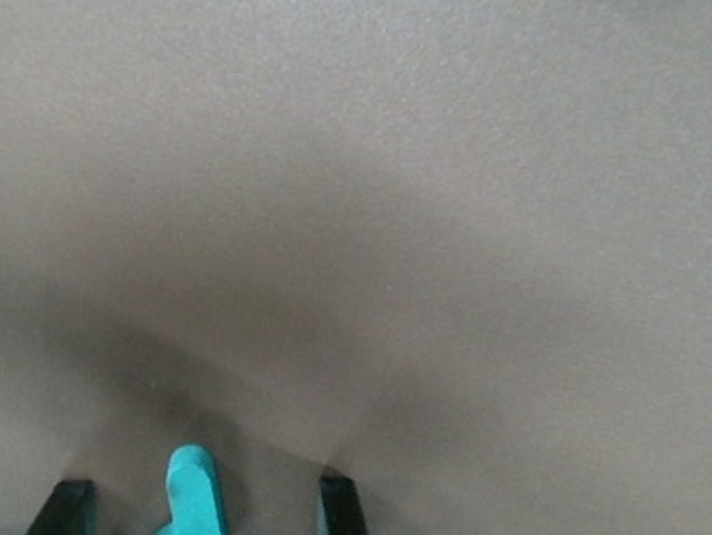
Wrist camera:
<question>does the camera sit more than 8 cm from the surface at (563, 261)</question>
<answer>Yes</answer>
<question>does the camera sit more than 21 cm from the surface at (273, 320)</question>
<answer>No</answer>
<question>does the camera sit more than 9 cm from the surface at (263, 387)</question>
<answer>Yes</answer>
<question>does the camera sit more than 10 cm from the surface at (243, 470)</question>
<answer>Yes</answer>
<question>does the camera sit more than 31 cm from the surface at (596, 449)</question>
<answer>No</answer>
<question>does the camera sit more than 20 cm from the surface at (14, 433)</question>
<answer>No</answer>
